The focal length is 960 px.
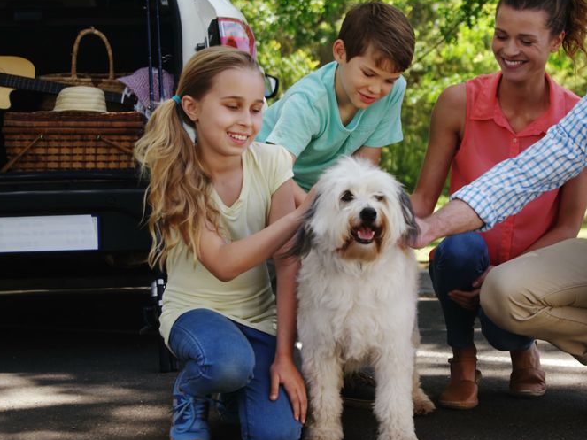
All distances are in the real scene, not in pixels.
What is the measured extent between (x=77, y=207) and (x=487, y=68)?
1616cm

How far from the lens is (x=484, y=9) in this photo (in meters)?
12.2

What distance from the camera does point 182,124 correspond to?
3.47 m

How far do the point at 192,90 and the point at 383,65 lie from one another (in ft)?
2.80

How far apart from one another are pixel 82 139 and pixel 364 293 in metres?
2.11

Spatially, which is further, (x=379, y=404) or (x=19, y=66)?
(x=19, y=66)

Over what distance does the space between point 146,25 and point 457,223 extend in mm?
2558

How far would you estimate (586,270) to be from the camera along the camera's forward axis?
3447 mm

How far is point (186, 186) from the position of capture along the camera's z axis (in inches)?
131

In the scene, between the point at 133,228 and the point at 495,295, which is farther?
the point at 133,228

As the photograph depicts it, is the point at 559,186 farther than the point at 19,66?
No

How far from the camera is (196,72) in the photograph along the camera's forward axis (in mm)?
3515

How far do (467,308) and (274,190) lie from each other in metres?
0.91

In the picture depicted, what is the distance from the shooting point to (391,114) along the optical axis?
14.2ft

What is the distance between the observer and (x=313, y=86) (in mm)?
4095

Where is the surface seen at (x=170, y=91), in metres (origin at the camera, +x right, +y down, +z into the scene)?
(-0.61, -0.64, 4.81)

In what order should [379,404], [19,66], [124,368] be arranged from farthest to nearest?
[19,66], [124,368], [379,404]

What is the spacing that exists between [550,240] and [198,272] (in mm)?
1463

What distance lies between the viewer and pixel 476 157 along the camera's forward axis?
4.01 metres

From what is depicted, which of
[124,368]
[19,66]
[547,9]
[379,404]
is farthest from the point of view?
[19,66]

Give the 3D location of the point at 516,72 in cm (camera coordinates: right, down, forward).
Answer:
(91, -60, 384)

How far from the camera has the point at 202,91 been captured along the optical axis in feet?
11.4

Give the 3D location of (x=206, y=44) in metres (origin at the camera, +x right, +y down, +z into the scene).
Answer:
(-0.42, -0.84, 4.62)
